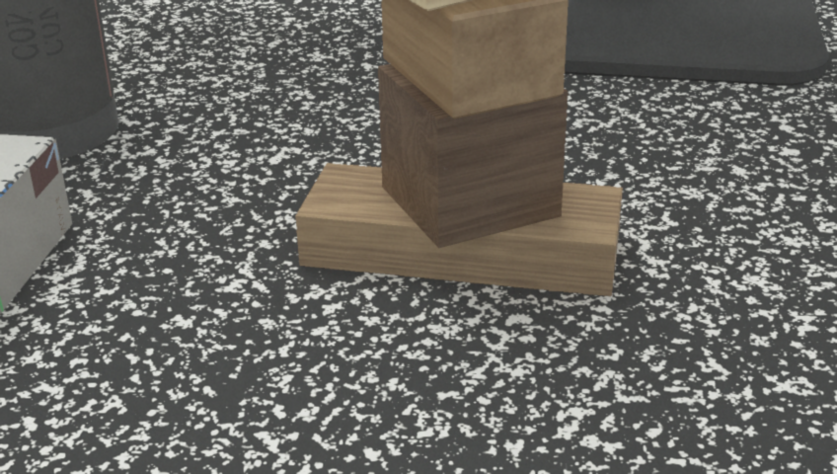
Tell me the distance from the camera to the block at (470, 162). Approximately 38.7 cm
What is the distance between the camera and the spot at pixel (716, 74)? Approximately 56.4 cm
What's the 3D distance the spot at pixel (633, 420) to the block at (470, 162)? Approximately 9.9 cm
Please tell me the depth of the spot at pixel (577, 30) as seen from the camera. Approximately 60.2 cm
